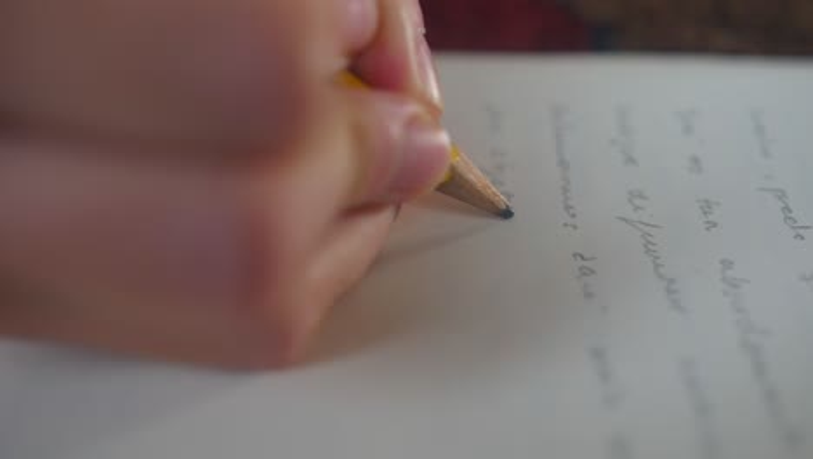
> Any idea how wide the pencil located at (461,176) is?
0.8 centimeters
